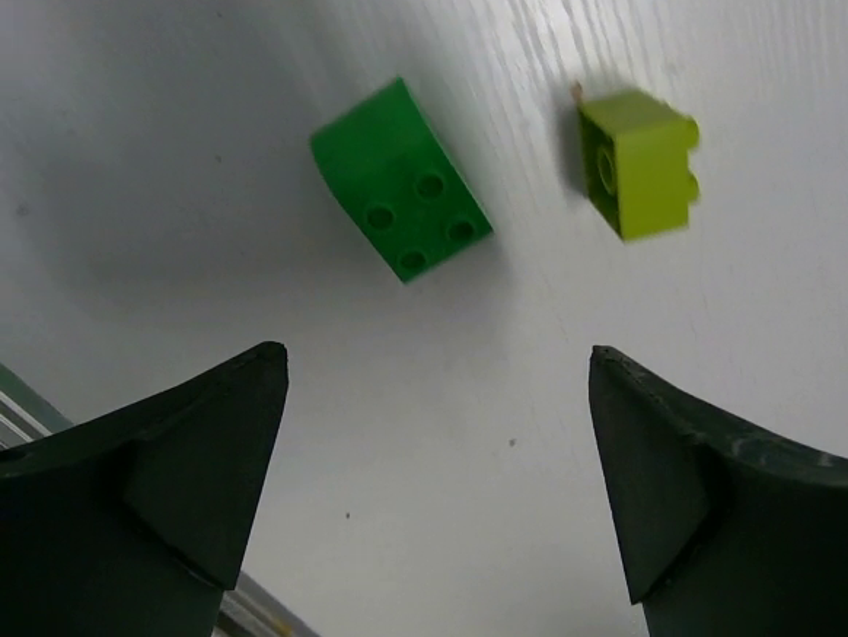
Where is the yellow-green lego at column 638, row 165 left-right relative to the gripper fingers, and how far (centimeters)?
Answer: 5 centimeters to the right
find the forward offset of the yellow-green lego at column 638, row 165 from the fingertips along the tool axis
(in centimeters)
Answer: approximately 4 centimeters
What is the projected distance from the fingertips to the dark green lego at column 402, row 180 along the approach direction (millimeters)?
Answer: approximately 38 millimeters
